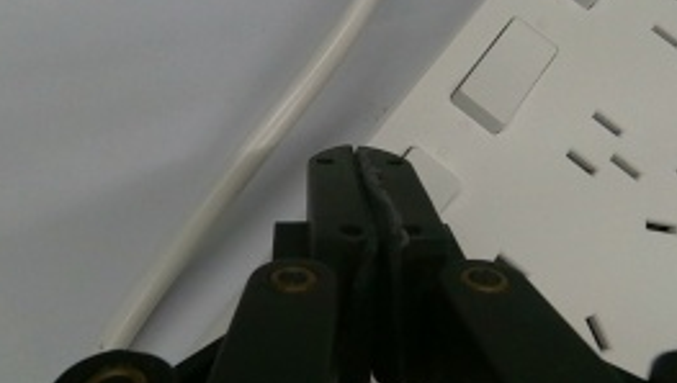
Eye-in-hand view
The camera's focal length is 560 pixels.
measured distance the point at (655, 222) to the point at (516, 62) (centimeters) = 5
the point at (516, 62) z distance from camera (centimeters) = 13
depth at the point at (480, 314) (centimeters) = 7
the point at (271, 320) distance from viewpoint (centimeters) = 7
the point at (655, 222) camera distance (centimeters) = 13
